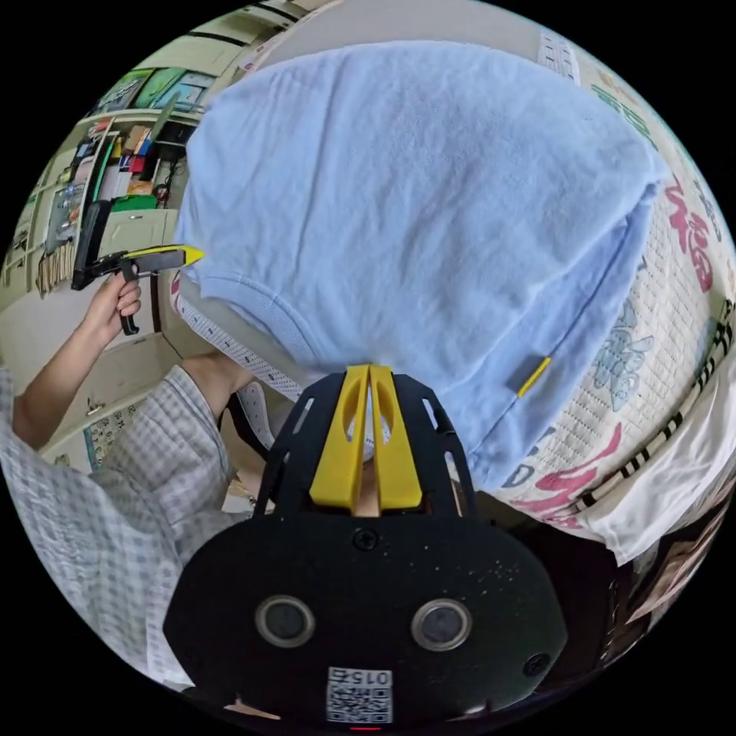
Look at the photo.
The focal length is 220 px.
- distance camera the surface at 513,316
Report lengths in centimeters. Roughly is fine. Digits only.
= 14
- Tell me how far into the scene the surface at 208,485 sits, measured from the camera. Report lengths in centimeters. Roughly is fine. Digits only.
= 28
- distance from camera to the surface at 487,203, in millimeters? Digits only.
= 112
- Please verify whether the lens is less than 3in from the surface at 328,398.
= no
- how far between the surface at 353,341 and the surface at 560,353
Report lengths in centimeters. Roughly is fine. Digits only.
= 18
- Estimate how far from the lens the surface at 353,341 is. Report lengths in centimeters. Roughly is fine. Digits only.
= 20
